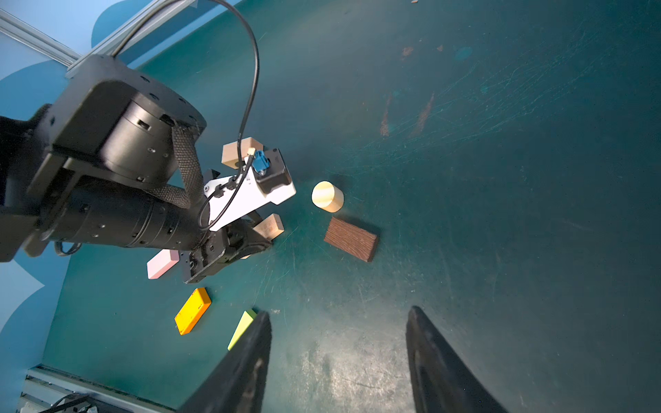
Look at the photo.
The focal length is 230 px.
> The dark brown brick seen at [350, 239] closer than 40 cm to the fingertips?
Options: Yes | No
Yes
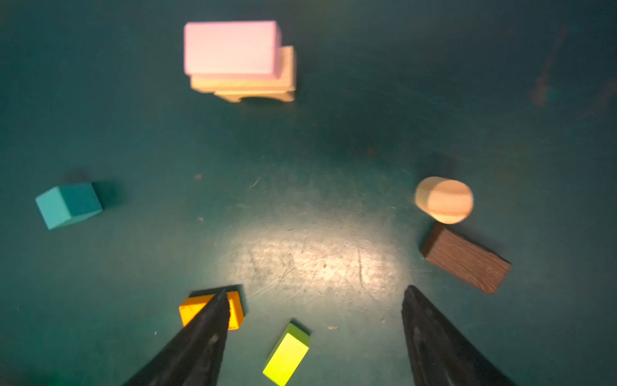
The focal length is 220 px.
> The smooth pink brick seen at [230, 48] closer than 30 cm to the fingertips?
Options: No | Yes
Yes
